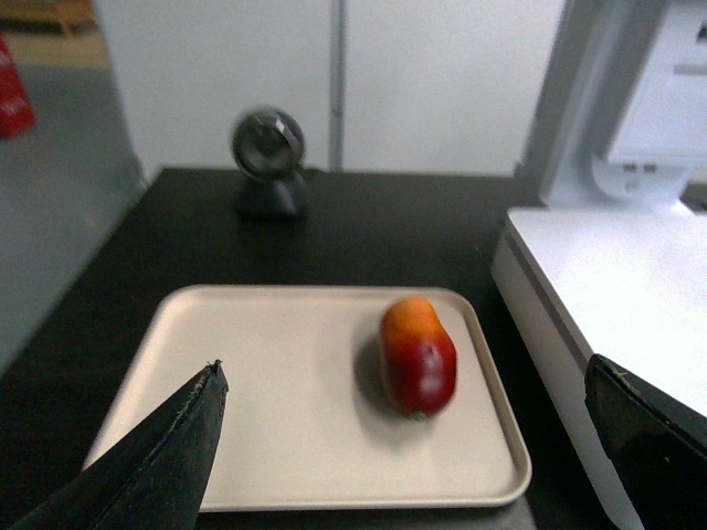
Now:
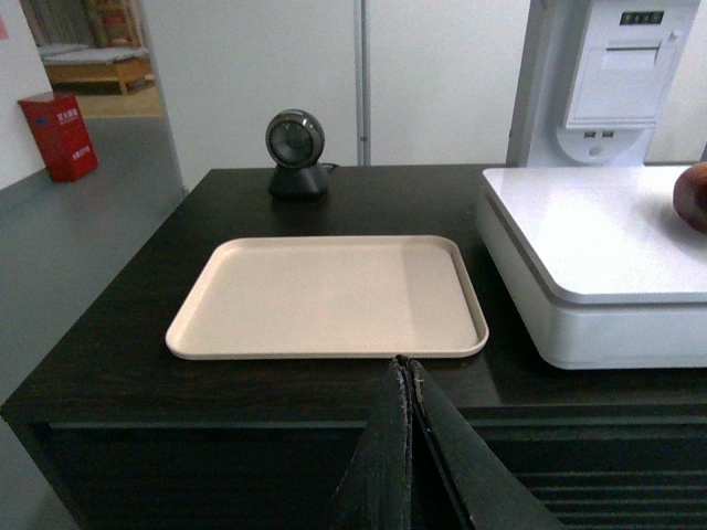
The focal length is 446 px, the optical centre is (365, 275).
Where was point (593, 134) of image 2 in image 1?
[634, 166]
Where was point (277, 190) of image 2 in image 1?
[246, 209]
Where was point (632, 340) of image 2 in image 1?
out of view
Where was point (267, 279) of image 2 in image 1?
[233, 354]
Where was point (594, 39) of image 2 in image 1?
[662, 57]
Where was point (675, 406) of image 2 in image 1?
out of view
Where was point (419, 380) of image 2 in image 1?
on the gripper
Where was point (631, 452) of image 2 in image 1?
out of view
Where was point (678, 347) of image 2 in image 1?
out of view
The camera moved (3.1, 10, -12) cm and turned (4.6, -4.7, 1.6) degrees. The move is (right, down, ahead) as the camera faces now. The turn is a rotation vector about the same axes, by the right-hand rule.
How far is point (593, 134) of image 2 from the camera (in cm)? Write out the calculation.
In image 1: (634, 166)
Lens distortion: small
With the camera's turn undone = (634, 166) rotated by (-4.6, 4.7, -1.6) degrees = (678, 190)
Disparity in x = 678 − 593 = 85 px
Pixels from centre = 678 − 365 = 313 px
Depth = (focal length × move right − pixels from centre × move ahead) ÷ disparity = (446 × 3.1 − 313 × (-12)) ÷ 85 = (1382.6 − (-3756)) ÷ 85 = 5138.6 ÷ 85 = 60.5 cm
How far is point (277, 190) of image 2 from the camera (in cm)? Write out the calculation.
In image 1: (246, 209)
Lens distortion: small
With the camera's turn undone = (246, 209) rotated by (-4.6, 4.7, -1.6) degrees = (284, 249)
Disparity in y = 249 − 190 = 59 px
Pixels from centre = 249 − 275 = -26 px
Depth = (focal length × move down − pixels from centre × move ahead) ÷ disparity = (446 × 10 − (-26) × (-12)) ÷ 59 = (4460 − 312) ÷ 59 = 4148 ÷ 59 = 70.3 cm
